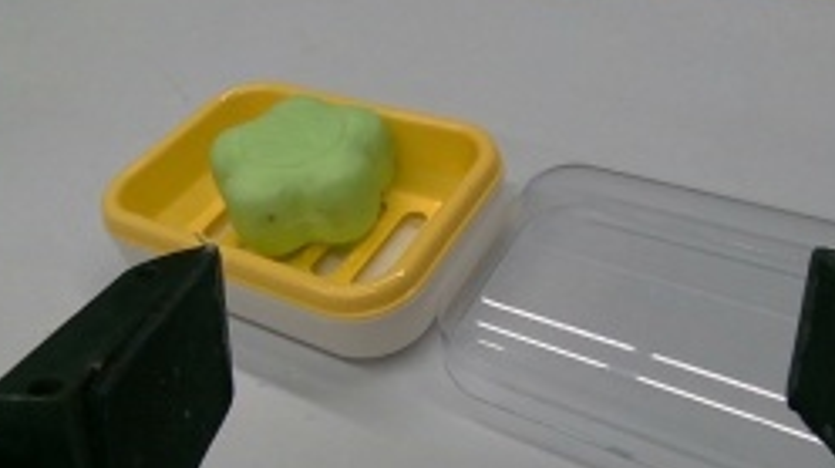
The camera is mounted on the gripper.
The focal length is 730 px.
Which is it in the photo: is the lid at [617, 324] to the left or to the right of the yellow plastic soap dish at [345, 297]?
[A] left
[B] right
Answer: B
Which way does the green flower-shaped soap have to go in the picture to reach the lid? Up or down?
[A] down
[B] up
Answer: A
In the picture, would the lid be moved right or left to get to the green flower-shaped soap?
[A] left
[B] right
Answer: A
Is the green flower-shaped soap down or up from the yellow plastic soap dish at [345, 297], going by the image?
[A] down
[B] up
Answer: B
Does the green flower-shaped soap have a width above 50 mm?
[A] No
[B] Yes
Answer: B
